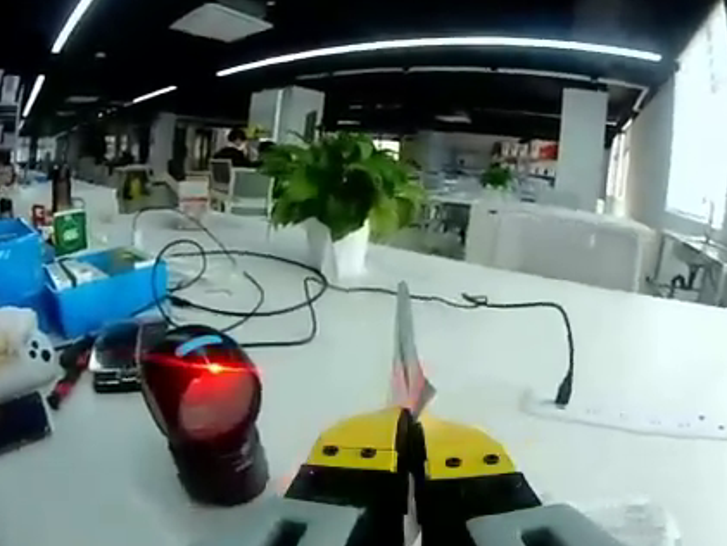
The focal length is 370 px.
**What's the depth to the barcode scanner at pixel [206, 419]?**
22.2 cm

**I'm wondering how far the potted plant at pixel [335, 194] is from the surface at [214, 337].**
51.4 cm

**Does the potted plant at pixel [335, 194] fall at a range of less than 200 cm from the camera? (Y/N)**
Y

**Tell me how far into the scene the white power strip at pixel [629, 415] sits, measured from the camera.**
32.5 cm

